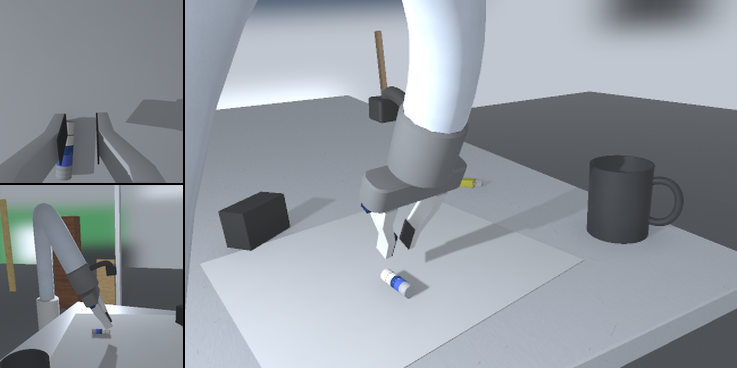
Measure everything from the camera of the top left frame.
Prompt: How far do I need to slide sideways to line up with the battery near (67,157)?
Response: About 1.3 cm to the left.

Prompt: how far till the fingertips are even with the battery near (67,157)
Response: Approx. 0.7 cm.

